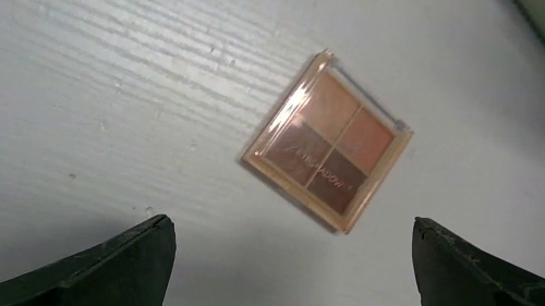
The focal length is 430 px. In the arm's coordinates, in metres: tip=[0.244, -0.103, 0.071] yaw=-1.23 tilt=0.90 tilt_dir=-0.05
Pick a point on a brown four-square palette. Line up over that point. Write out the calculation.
Brown four-square palette: pixel (328, 146)
Going straight down, the gripper lands at: (240, 204)
Error right in the picture ≈ 0.045 m
Error up in the picture ≈ 0.028 m
Picture right, in the arm's axes = (cos(yaw), sin(yaw)) = (cos(-1.23), sin(-1.23)) = (0.334, -0.942)
Picture up, in the arm's axes = (-sin(yaw), cos(yaw)) = (0.942, 0.334)
Move = error right × picture right + error up × picture up = 0.045 × (0.334, -0.942) + 0.028 × (0.942, 0.334) = (0.041, -0.033) m
Goal = tip + move = (0.244, -0.103) + (0.041, -0.033) = (0.285, -0.136) m
Distance to move = √(0.041² + (-0.033)²) = 0.053 m
Lined up before moving (within 0.02 m)? 0.053 ≥ 0.02, so no
